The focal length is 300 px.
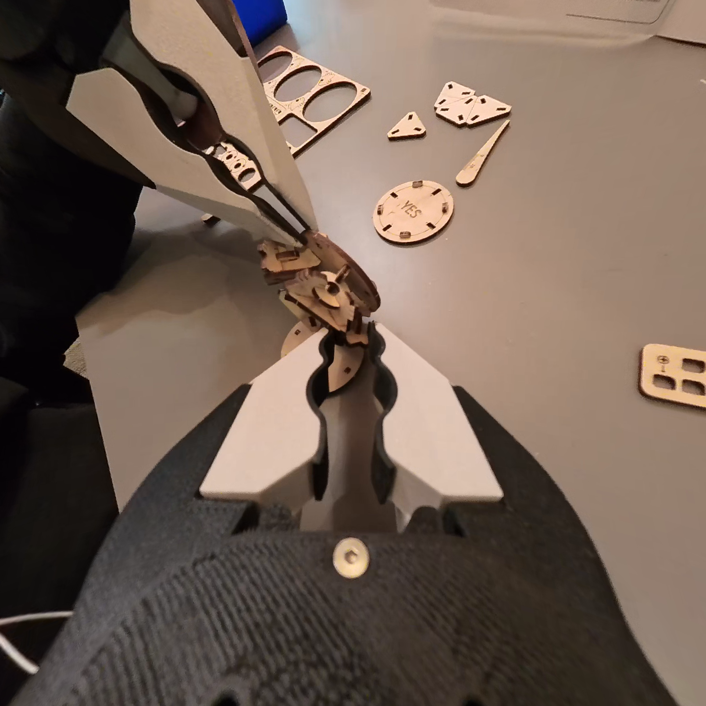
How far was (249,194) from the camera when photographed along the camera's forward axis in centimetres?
12.5

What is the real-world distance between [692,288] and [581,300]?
4.4cm

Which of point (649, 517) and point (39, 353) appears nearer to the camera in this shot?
point (649, 517)

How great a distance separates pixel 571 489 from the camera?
0.403 feet

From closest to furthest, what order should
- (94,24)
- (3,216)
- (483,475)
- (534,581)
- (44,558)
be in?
(534,581) → (483,475) → (94,24) → (44,558) → (3,216)

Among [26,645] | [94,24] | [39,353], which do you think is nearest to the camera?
[94,24]

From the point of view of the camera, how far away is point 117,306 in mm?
253

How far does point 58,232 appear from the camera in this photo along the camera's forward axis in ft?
0.738

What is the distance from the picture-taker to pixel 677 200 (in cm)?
15.4

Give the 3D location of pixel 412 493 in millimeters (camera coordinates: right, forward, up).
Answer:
(14, 68, -32)

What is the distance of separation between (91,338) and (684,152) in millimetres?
421

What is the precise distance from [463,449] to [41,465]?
0.266m

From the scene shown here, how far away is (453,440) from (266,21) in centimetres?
51.7

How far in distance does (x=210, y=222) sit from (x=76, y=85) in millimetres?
149

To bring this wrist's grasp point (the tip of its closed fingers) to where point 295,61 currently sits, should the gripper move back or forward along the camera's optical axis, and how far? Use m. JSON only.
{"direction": "forward", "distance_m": 0.161}

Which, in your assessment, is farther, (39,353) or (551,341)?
(39,353)

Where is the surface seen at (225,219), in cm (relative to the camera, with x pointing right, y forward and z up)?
(-5.7, 13.3, 6.0)

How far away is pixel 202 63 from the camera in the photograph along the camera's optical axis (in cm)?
11.0

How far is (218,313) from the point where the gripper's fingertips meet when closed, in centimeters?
11.9

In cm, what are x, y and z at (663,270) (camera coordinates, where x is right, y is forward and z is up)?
(15.1, 14.4, 4.0)

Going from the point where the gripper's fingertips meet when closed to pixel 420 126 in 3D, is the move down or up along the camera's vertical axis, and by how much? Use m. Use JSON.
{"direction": "up", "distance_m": 0.158}

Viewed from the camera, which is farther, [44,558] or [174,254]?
[174,254]

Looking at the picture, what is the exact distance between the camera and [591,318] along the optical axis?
0.476 feet

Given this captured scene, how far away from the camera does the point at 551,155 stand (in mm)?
186

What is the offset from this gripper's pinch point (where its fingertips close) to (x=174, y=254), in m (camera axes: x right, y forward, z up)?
(-0.156, 0.106, 0.071)

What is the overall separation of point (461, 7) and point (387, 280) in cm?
26.3

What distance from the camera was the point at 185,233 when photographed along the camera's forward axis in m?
0.264
